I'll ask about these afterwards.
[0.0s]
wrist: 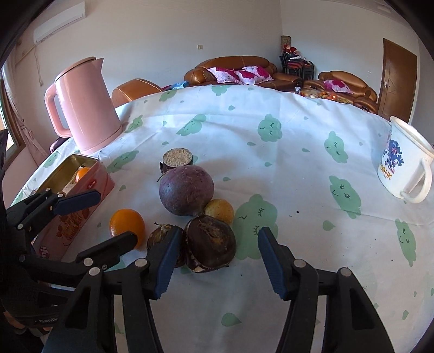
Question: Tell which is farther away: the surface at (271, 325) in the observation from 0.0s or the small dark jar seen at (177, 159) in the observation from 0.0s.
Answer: The small dark jar seen at (177, 159) in the observation from 0.0s.

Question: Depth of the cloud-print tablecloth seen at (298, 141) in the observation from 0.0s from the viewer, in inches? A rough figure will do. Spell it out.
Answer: Ten inches.

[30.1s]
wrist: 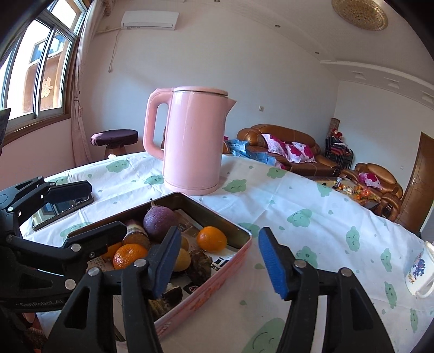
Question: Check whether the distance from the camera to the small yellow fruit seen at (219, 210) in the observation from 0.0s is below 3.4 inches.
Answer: No.

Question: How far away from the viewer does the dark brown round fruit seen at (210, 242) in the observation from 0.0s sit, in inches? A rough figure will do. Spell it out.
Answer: Four inches.

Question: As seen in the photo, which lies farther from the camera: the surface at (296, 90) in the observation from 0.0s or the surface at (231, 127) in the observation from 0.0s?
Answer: The surface at (296, 90) in the observation from 0.0s.

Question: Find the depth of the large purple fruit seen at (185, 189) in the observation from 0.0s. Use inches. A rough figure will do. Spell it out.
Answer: Five inches.

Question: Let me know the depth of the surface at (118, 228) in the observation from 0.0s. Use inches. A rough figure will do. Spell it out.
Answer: Five inches.

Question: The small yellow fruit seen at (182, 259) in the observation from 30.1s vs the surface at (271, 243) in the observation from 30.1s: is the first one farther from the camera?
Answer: Yes.

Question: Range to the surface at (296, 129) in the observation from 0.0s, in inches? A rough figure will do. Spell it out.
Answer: Ten inches.

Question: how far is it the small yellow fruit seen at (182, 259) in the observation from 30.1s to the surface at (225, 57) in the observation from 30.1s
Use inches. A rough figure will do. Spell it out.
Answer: One hundred ten inches.

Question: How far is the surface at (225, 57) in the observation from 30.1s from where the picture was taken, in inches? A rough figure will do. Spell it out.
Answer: Eighty inches.

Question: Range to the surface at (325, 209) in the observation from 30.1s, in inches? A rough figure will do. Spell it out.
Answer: Thirteen inches.

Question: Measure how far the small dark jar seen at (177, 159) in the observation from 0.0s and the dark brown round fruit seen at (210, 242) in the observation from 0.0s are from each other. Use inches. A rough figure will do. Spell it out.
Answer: Four inches.

